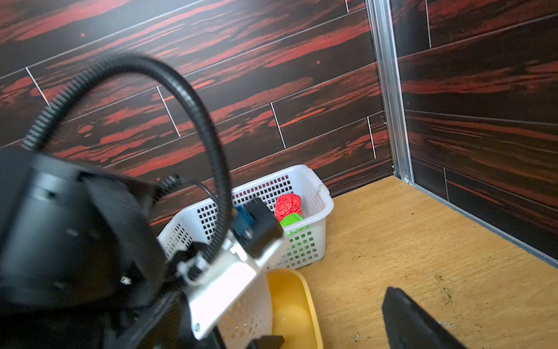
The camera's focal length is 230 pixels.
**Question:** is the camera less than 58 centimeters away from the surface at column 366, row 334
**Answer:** yes

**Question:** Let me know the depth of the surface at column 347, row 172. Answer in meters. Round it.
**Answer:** 0.60 meters

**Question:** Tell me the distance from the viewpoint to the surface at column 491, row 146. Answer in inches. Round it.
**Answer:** 14 inches

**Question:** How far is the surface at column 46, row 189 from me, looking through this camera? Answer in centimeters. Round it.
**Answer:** 11 centimeters

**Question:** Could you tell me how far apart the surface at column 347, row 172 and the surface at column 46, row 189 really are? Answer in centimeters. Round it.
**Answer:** 57 centimeters

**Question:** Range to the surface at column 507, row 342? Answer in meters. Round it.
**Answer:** 0.22 meters

